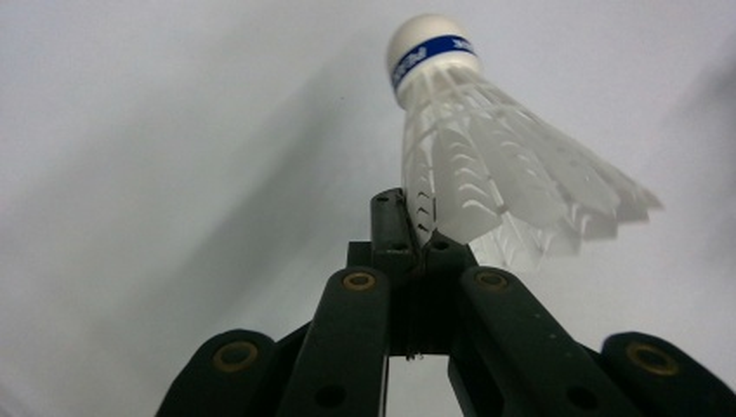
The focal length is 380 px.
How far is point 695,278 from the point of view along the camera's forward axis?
215mm

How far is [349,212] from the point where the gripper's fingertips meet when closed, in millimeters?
81

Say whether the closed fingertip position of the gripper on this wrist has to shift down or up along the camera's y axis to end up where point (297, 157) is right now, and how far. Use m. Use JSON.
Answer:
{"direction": "up", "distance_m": 0.033}

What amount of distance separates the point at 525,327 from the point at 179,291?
164 mm

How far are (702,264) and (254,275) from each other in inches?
9.89

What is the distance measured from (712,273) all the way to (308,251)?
0.232 meters

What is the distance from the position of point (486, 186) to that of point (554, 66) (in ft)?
0.541

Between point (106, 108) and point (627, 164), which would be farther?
point (627, 164)

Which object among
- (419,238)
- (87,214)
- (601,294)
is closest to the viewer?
(419,238)

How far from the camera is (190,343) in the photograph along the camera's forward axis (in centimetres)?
17.7

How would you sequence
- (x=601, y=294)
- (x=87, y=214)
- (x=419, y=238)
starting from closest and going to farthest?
(x=419, y=238) → (x=87, y=214) → (x=601, y=294)

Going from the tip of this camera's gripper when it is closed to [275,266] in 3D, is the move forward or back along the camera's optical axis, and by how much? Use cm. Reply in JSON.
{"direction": "forward", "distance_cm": 7.1}

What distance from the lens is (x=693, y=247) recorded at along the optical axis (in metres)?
0.217

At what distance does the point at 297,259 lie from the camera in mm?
186

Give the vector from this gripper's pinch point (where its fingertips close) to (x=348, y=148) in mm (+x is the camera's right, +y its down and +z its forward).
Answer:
(-20, -38, 80)

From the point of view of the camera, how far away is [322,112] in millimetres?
193

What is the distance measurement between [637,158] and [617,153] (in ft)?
0.044

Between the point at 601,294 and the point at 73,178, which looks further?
the point at 601,294

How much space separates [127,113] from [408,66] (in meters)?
0.146

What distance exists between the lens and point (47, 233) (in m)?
0.171

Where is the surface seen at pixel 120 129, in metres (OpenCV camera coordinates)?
(-0.118, -0.038, 0.179)

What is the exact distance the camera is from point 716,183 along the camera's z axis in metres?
0.222

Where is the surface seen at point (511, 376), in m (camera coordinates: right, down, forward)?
(0.021, 0.024, 0.055)

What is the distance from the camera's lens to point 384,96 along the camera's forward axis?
19.8 cm

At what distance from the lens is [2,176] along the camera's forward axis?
0.170 metres

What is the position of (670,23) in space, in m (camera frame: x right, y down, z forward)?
(0.182, -0.111, 0.225)

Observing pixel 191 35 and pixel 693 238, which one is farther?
pixel 693 238
